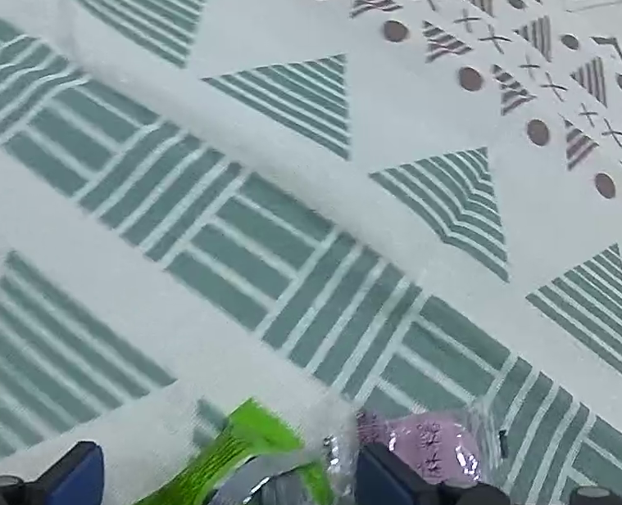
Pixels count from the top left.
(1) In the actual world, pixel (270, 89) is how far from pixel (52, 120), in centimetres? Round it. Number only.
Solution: 10
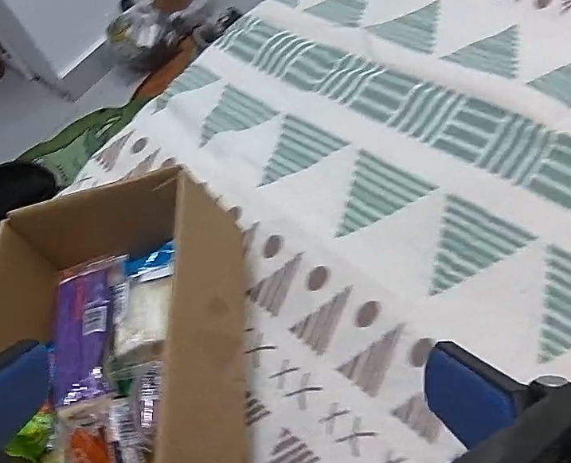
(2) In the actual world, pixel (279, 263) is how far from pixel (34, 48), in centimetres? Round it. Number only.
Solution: 126
